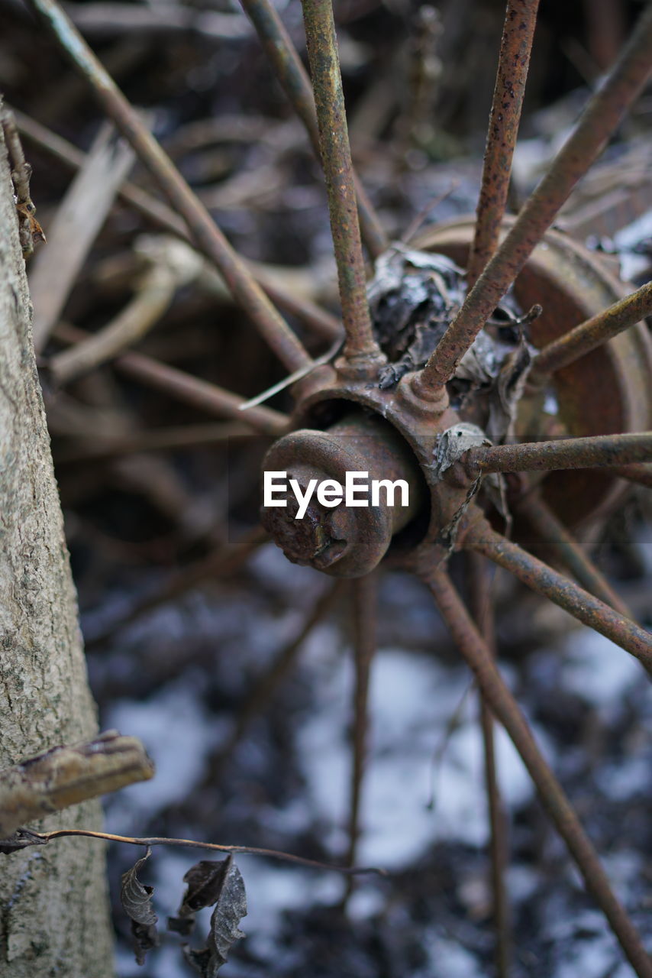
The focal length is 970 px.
In real life, the dried leaf at (140, 910) is about 1.6in long.
Seen from the camera, the dried leaf at (140, 910) lies at a depth of 15.7in.
The thin twig at (211, 846) has a width of 0.1in.
In this photo, of the thin twig at (211, 846) and the metal spoke at (362, 691), the one closer to the camera is the thin twig.
